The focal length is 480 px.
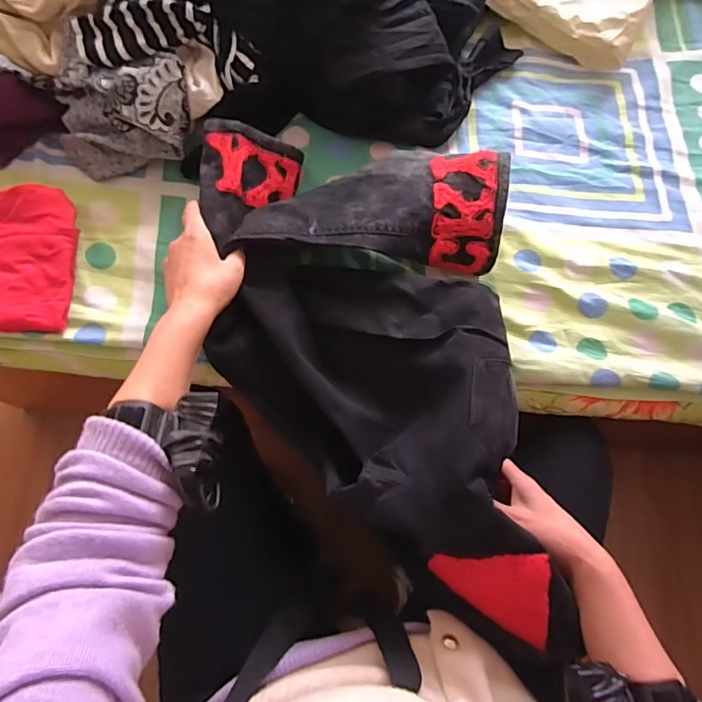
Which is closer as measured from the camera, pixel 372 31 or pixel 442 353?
pixel 442 353

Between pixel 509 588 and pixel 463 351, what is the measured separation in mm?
214

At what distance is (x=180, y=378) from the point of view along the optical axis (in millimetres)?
416

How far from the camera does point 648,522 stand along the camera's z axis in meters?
0.907

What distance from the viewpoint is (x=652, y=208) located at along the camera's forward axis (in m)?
0.624

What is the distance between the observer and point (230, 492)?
0.600 m

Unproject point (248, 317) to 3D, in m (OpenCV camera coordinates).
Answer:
(-0.104, -0.034, 0.488)

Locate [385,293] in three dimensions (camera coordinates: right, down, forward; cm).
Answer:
(3.7, -6.0, 51.3)

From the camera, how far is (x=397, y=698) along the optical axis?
35.2 cm

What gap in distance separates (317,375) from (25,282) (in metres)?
0.337

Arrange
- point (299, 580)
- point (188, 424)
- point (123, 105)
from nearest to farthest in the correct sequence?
point (188, 424) < point (123, 105) < point (299, 580)

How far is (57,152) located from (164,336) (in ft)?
1.209

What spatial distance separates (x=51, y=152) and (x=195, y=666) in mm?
634

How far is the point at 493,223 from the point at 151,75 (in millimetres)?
407

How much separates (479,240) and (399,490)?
282mm

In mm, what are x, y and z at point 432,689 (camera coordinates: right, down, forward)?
(72, 297, 425)

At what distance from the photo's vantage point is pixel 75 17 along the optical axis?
1.802 ft

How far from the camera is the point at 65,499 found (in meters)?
0.327

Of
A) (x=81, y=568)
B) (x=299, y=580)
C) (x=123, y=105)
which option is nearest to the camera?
(x=81, y=568)

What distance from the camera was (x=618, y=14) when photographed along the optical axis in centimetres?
66.2

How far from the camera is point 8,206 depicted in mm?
551

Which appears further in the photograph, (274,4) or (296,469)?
(296,469)

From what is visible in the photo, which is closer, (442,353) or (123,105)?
(442,353)
